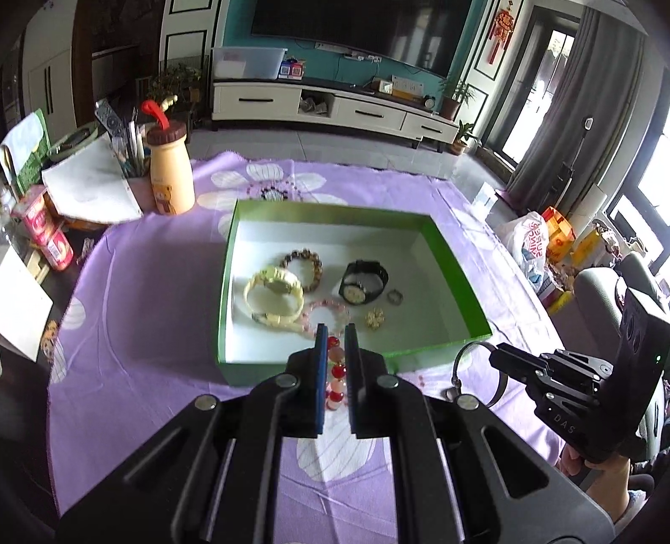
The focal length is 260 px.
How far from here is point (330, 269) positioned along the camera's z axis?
13.81 inches

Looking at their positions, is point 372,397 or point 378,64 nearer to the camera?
point 372,397

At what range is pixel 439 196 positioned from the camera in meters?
0.576

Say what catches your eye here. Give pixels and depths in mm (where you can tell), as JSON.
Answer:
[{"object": "small ring", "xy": [394, 296]}, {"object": "thin silver bangle", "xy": [461, 359]}, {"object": "pen holder", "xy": [134, 165], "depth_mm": 305}, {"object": "green box", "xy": [457, 267], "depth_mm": 307}, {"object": "purple flowered cloth", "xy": [144, 293], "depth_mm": 257}, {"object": "pink bead bracelet", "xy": [328, 311]}]

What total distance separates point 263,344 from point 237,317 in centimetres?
4.3

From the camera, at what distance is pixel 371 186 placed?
0.525 meters

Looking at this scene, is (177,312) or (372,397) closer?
(372,397)

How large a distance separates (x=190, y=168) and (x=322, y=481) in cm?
44.2

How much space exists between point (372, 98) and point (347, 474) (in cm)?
202.4

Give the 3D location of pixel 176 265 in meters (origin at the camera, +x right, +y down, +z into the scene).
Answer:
(-0.208, -0.008, 0.296)

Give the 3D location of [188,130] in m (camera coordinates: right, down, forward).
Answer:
(-0.931, -0.893, 1.280)

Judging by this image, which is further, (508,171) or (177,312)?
(508,171)

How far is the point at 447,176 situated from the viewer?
1845mm

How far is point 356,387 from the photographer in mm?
80

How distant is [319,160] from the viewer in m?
1.478

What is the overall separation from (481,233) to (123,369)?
672mm

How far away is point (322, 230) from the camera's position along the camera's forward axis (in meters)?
0.357

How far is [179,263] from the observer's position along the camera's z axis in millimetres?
299
